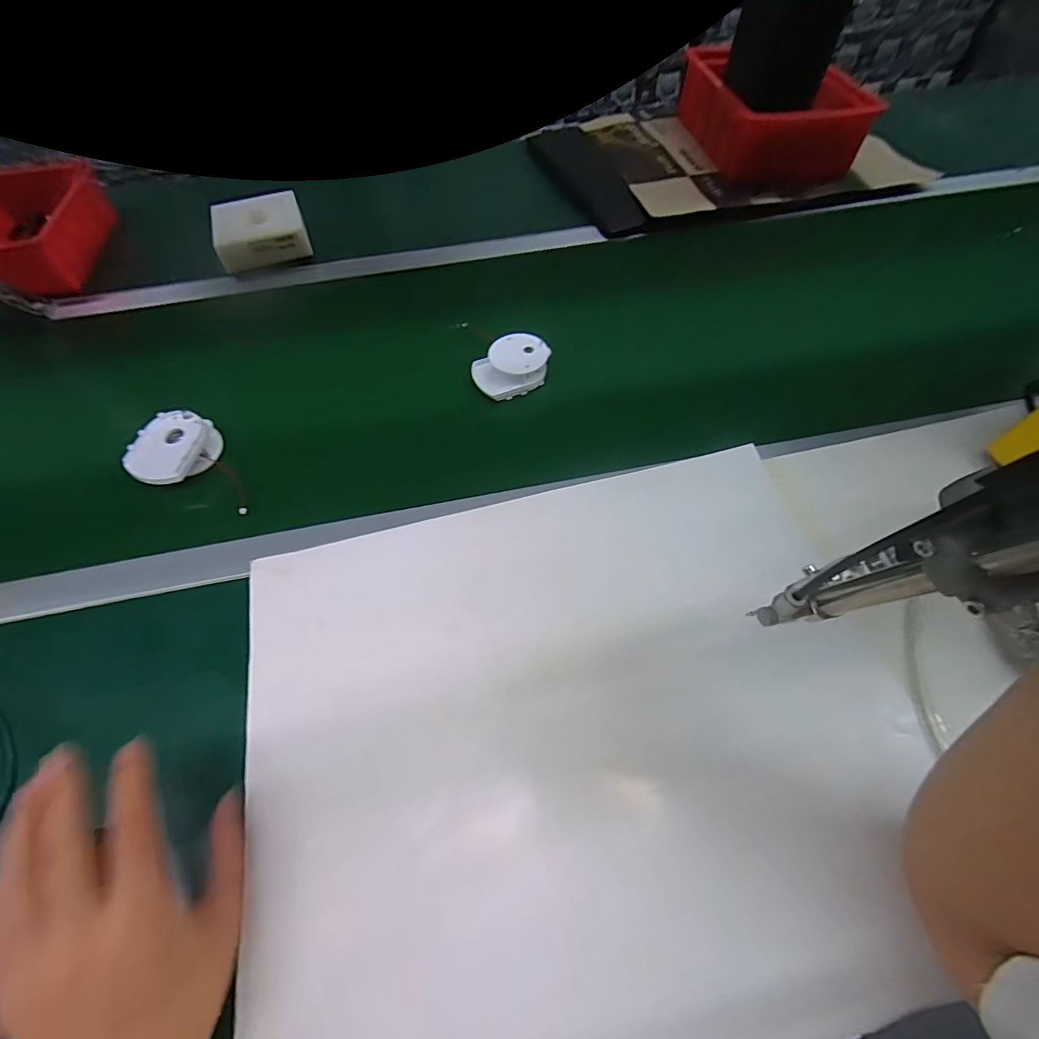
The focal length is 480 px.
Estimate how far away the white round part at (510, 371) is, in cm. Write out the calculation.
Edge pixels: (470, 367), (547, 367)
Actual size ≈ 8.7 cm
Apparent size = 547 - 470 = 77 px
Depth = focal length · actual size / apparent size = 480 · 8.7 / 77 = 54.2 cm
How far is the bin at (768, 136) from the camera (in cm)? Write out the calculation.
Edge pixels: (683, 75), (884, 111)
Actual size ≈ 33.4 cm
Apparent size = √((884 - 683)² + (111 - 75)²) = 204 px
Depth = focal length · actual size / apparent size = 480 · 33.4 / 204 = 78.6 cm
